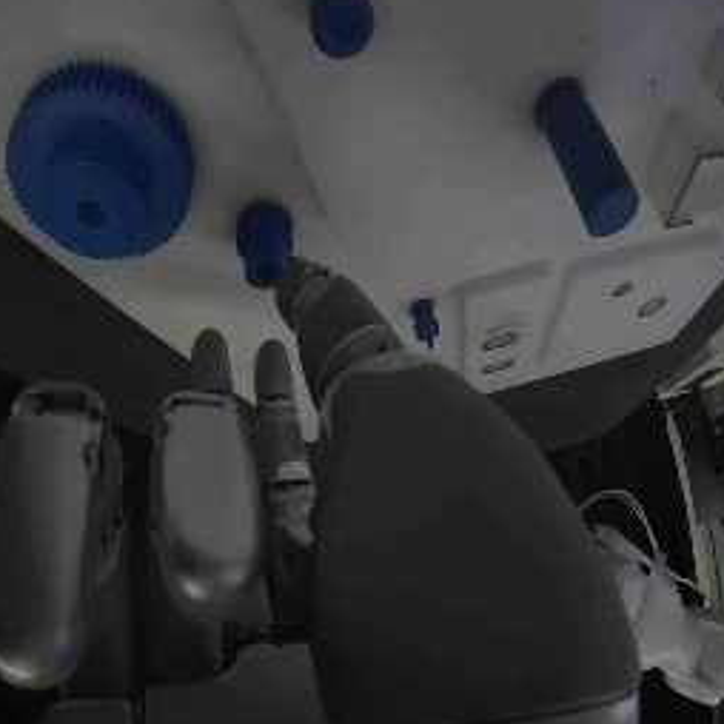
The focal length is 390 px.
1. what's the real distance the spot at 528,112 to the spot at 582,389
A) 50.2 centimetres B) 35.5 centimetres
B) 35.5 centimetres
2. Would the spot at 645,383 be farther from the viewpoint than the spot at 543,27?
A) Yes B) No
A) Yes
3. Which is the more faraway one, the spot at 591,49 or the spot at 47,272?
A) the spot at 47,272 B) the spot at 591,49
A) the spot at 47,272
